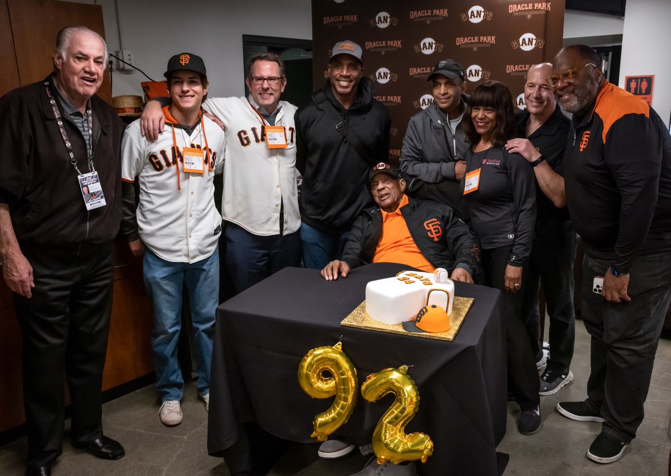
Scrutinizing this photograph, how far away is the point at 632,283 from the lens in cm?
200

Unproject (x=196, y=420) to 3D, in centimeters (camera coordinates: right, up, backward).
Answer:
(-67, -89, -253)

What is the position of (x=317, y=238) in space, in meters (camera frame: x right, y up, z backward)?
(-0.10, 0.00, -2.76)

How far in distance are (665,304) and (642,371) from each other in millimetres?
284

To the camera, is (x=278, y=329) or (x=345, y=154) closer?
(x=278, y=329)

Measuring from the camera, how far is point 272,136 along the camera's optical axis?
8.46 feet

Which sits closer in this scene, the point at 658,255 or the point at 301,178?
the point at 658,255

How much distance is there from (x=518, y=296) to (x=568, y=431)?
67 centimetres

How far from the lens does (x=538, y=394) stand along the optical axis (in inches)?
93.7

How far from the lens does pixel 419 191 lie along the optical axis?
2674mm

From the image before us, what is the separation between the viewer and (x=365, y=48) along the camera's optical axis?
11.7ft

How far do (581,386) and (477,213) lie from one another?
1.21 metres

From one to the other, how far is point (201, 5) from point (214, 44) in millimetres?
340

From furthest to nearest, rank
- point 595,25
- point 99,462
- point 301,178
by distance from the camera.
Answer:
point 595,25 → point 301,178 → point 99,462

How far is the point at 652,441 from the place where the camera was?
90.6 inches

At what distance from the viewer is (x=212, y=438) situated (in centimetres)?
191

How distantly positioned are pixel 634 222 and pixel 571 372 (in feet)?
4.39

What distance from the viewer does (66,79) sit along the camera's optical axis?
1938 mm

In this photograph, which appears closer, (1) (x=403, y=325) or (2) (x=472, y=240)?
(1) (x=403, y=325)

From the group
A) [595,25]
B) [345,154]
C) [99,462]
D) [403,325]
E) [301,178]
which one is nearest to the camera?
[403,325]

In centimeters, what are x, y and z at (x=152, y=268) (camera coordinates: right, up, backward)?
(-84, -14, -240)

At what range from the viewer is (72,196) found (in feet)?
6.45

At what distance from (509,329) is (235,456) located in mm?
1242
